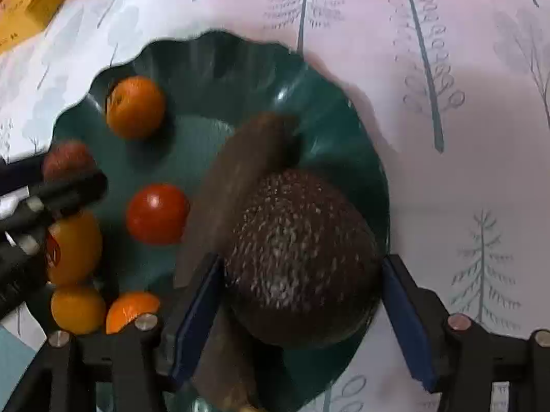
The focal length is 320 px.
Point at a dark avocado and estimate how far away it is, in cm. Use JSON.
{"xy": [303, 258], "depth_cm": 9.4}
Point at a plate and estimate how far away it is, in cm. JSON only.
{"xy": [217, 79], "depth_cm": 18.1}
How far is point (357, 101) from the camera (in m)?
0.183
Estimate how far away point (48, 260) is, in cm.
12.3
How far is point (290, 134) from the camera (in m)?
0.153
